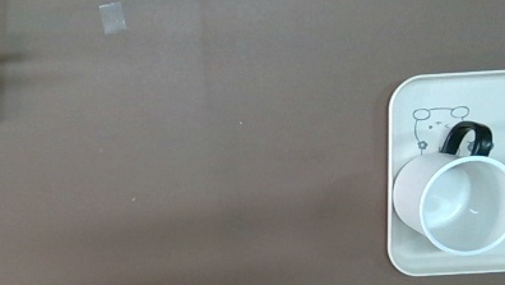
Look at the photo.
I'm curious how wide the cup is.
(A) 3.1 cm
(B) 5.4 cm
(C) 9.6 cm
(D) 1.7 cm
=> C
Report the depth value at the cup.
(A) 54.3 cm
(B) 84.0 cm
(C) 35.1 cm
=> A
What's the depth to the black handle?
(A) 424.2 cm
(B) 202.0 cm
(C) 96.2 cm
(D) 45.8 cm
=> D
